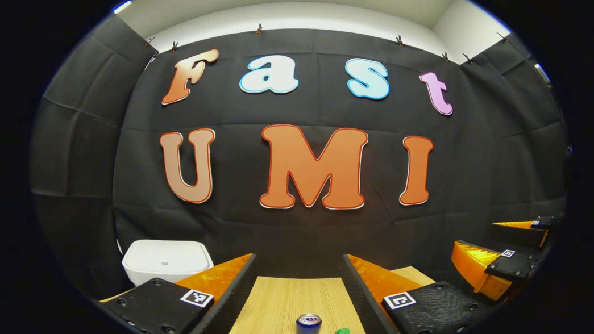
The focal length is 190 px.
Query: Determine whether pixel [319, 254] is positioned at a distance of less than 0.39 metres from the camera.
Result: No
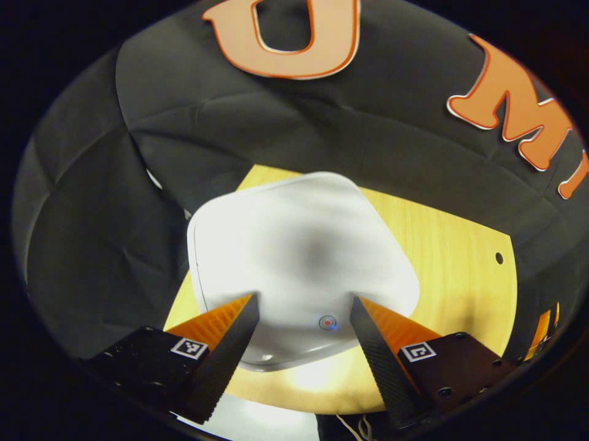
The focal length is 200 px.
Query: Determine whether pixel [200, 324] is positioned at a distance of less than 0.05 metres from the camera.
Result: No
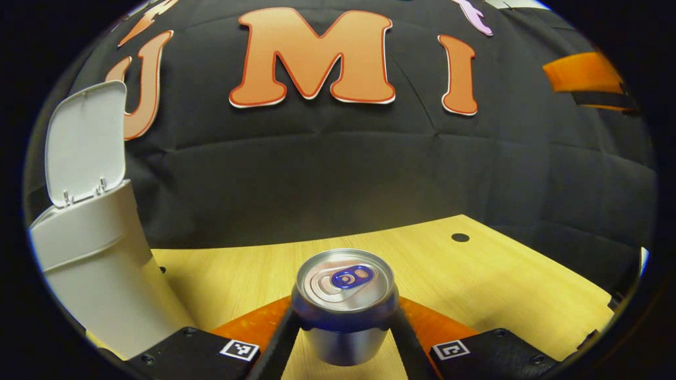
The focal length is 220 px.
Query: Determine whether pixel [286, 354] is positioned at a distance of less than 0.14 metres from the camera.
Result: Yes
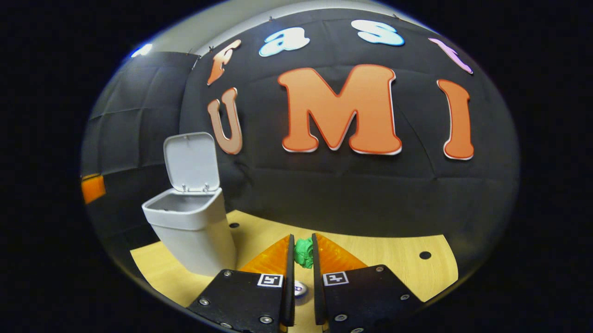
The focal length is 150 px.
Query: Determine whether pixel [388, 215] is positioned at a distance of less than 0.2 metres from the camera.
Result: No
